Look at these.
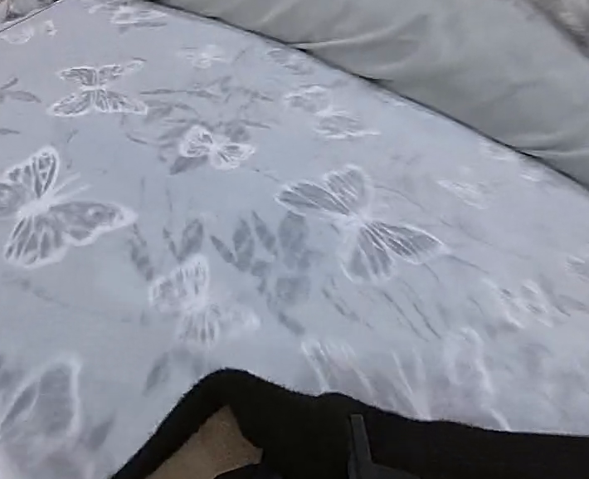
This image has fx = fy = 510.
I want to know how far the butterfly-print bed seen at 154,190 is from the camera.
0.40 meters.
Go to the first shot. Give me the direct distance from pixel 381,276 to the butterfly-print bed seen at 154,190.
0.19 meters.
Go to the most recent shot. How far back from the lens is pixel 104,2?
0.67 meters.
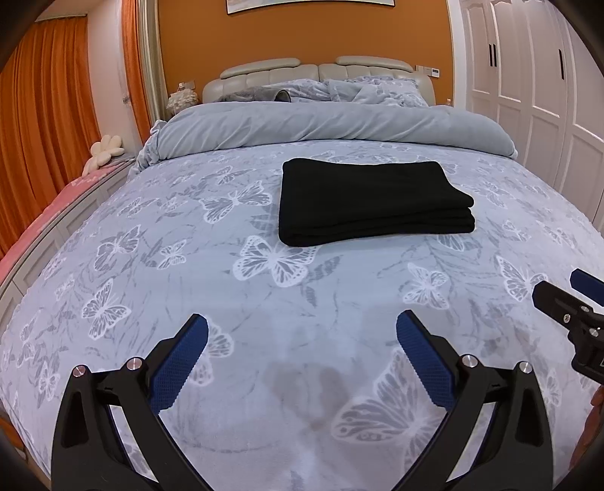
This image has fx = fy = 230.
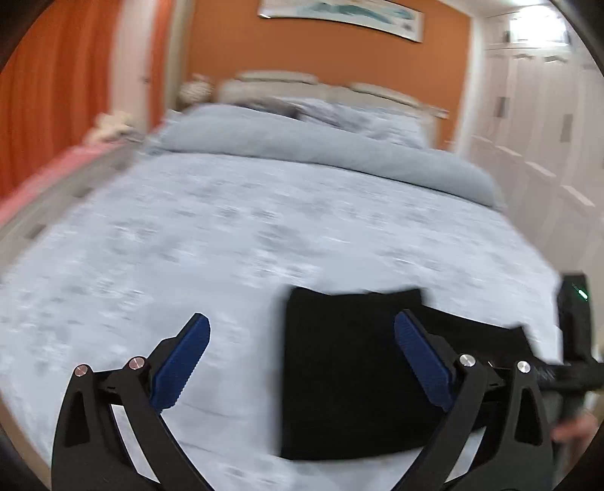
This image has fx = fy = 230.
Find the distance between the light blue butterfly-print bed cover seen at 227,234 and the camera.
0.44 meters.
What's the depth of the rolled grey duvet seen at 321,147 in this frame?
0.88 meters.
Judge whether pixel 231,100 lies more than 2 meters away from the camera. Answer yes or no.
No.
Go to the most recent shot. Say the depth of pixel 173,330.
0.26 meters.
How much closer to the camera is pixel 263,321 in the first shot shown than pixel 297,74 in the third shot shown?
1.18 meters.
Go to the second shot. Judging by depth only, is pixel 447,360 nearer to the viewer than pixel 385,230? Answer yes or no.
Yes.
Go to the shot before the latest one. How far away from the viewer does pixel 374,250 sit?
0.30 meters.
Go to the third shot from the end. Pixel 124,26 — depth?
0.62 meters.
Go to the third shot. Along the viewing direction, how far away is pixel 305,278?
0.37 meters.
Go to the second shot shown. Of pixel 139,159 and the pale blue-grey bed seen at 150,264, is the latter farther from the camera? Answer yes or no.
No.
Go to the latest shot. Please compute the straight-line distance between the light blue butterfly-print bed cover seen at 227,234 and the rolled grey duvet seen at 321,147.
0.62 meters.
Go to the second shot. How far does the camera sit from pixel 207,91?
1.45 meters.
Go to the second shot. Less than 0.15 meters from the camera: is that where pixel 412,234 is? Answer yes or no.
No.
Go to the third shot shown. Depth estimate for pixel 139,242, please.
0.39 meters.
